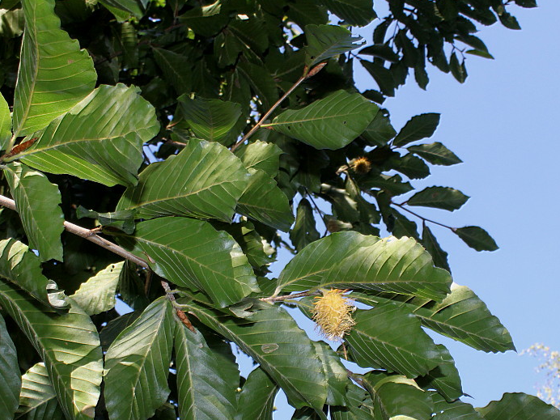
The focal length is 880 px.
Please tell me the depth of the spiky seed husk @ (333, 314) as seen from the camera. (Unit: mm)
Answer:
531 mm
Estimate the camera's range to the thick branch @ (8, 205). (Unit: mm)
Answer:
480 mm
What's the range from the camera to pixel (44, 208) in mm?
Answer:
454 mm
